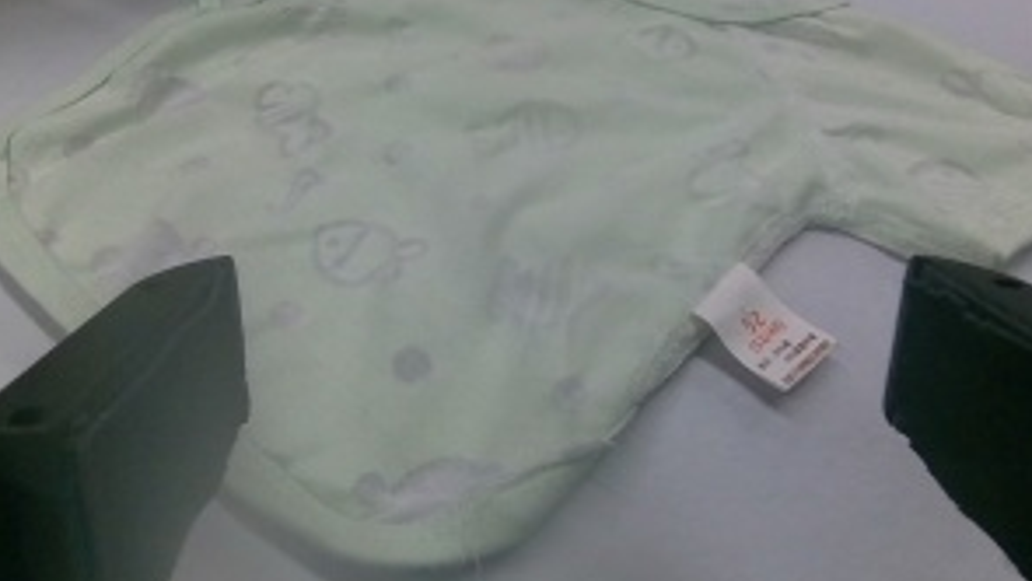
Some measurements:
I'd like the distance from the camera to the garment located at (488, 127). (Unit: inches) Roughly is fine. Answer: around 9 inches
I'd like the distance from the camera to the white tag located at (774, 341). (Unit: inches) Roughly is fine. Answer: around 7 inches
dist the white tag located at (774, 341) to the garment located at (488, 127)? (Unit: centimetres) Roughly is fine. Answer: around 10 centimetres
